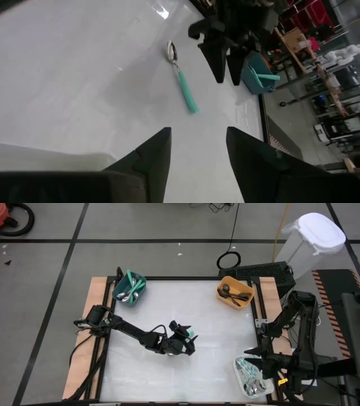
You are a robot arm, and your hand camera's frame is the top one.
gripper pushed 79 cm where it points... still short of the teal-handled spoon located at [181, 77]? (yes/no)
no
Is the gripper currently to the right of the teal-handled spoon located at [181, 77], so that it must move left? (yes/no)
yes
